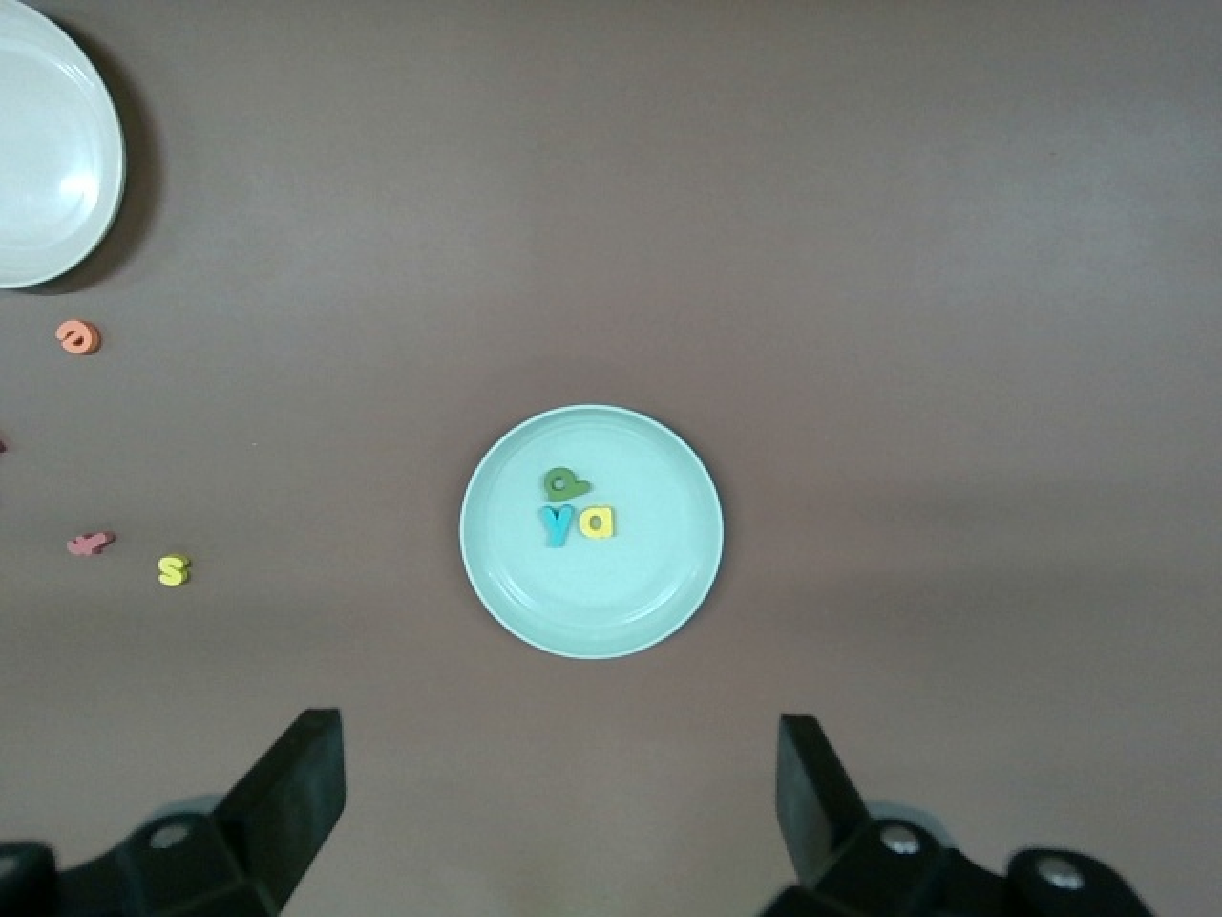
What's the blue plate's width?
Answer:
Looks like 19.8 centimetres.
